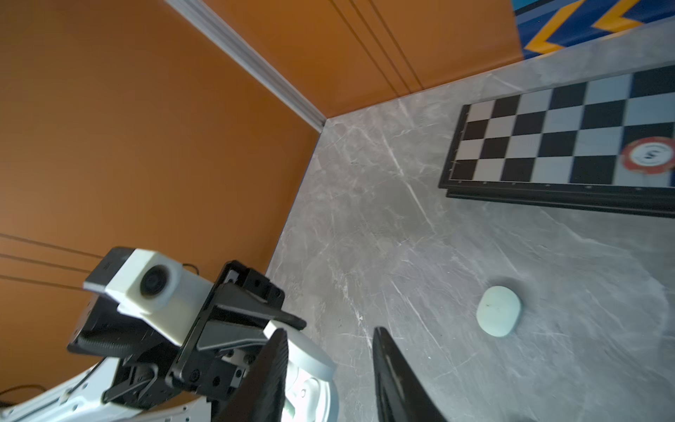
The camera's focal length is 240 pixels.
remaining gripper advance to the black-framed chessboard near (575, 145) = 232 mm.
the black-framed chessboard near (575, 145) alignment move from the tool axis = 313 mm right, 15 mm up.
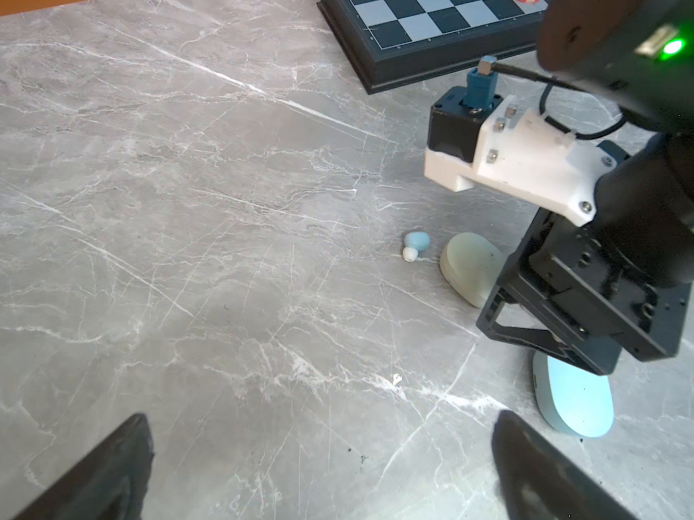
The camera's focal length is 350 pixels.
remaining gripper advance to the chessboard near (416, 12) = 379 mm.
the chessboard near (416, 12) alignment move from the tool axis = 108 mm right, 118 mm up.
